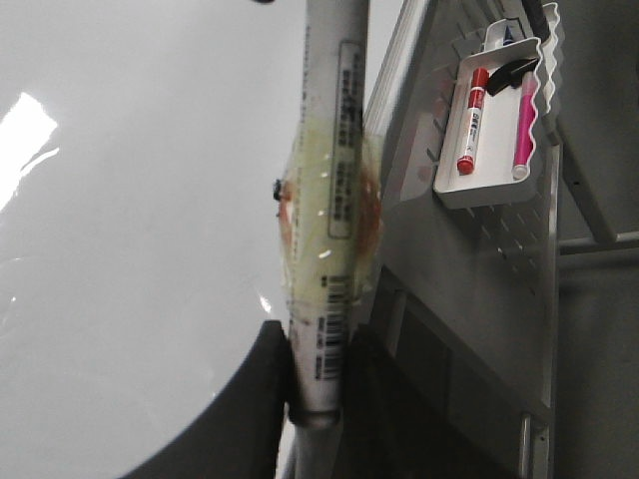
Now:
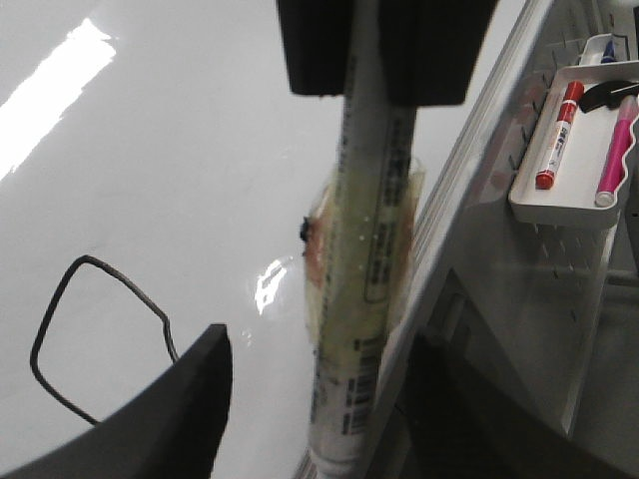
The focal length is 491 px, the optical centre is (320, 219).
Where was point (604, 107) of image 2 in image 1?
[509, 87]
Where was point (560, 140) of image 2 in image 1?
[473, 125]
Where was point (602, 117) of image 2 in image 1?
[508, 96]
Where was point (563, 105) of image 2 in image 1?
[471, 92]
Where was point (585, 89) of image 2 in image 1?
[490, 74]
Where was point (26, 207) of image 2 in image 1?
out of view
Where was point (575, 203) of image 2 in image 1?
[497, 180]
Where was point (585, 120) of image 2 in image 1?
[494, 102]
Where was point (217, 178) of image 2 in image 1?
[110, 221]
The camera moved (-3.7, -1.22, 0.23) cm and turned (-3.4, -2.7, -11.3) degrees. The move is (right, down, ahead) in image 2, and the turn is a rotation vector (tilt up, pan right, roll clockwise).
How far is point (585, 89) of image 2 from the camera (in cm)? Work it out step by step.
In image 1: (490, 74)
Lens distortion: small
Without the rotation = (490, 74) rotated by (3.4, 2.7, 11.3) degrees = (549, 79)
Disparity in x = 549 - 585 = -36 px
Pixels from centre = 549 - 320 = 229 px
Depth = (focal length × move right - pixels from centre × move ahead) / disparity = (491 × (-3.7) - 229 × 0.23) / (-36) = (-1816.7 - 52.67) / (-36) = -1869.37 / (-36) = 51.9 cm
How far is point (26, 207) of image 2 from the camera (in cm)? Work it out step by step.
In image 1: out of view, so can't triangulate
Depth by eye ≈ 21.5 cm
